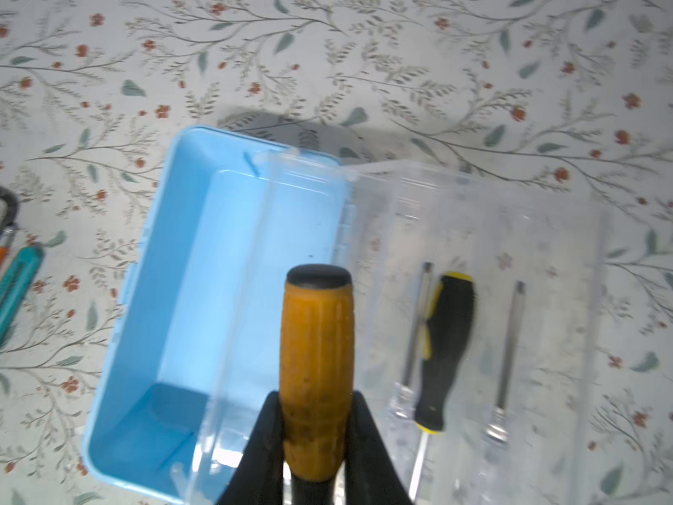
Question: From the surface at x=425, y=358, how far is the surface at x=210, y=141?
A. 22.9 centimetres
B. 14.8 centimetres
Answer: A

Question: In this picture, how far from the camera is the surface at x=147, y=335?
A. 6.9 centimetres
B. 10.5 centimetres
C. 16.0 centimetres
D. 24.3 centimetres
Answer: D

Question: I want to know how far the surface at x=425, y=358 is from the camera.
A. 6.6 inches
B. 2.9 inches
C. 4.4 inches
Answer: A

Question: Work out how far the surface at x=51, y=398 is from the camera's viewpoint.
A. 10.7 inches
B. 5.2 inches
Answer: A

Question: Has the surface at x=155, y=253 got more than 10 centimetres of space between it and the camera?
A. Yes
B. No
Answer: A

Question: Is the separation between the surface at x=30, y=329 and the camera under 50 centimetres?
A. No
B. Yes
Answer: B

